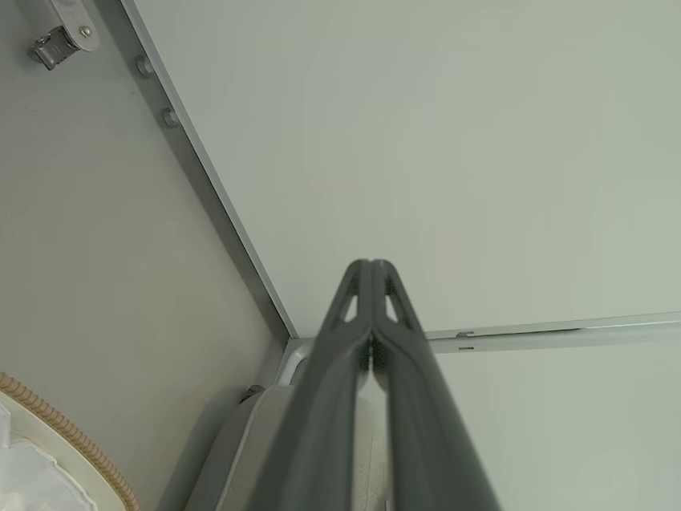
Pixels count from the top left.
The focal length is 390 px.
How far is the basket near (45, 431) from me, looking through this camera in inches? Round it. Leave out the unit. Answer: 14
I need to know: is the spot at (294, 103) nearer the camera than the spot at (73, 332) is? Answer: No.
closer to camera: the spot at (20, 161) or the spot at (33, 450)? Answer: spot at (33, 450)
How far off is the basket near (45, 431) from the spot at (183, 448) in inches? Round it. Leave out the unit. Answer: 15
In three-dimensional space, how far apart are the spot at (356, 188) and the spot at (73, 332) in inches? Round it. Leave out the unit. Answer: 20
